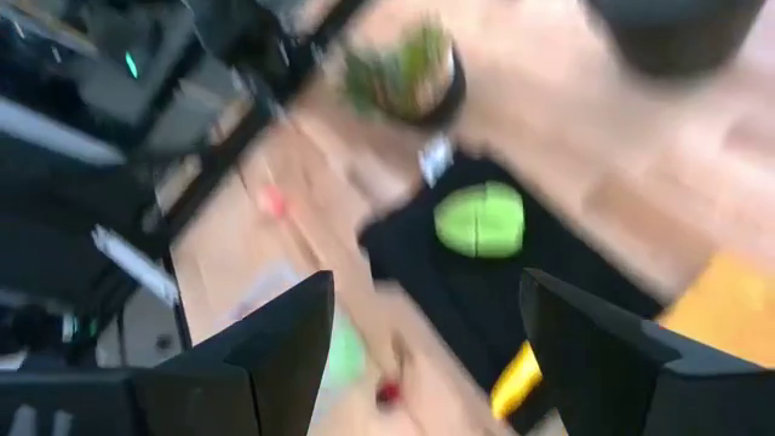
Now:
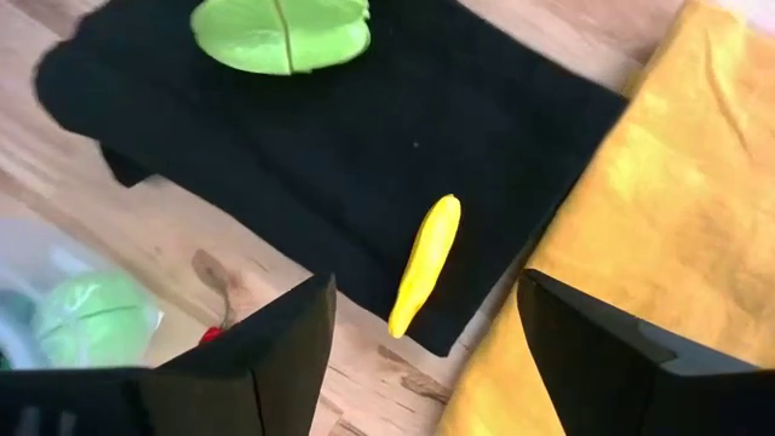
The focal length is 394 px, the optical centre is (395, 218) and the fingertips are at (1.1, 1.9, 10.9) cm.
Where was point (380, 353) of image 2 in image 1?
[484, 433]
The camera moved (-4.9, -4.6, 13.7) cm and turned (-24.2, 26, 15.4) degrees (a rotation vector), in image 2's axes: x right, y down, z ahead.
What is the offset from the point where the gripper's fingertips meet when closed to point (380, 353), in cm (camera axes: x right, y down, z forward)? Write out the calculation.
Match in image 1: (484, 433)
Lens distortion: small
Without the rotation = (484, 433) rotated by (24.2, -26, -15.4) degrees = (328, 242)
Parallax in y = 242 − 353 = -111 px
Pixels from centre = 242 − 218 = 24 px
Depth = (focal length × move down − pixels from centre × move ahead) ÷ parallax = (394 × (-4.6) − 24 × 13.7) ÷ (-111) = (-1812.4 − 328.8) ÷ (-111) = -2141.2 ÷ (-111) = 19.3 cm
Right of the camera = (x − centre x) × depth ÷ focal length = (380 − 395) × 19.3 ÷ 394 = -0.7 cm
Down from the camera = (y − centre y) × depth ÷ focal length = (353 − 218) × 19.3 ÷ 394 = 6.6 cm
From the fingertips = (right, down, depth) − fingertips = (-0.7, 6.6, 19.3) − (1.1, 1.9, 10.9) = (-1.8, 4.7, 8.4) cm
Would the fingertips close on that exact spot? no
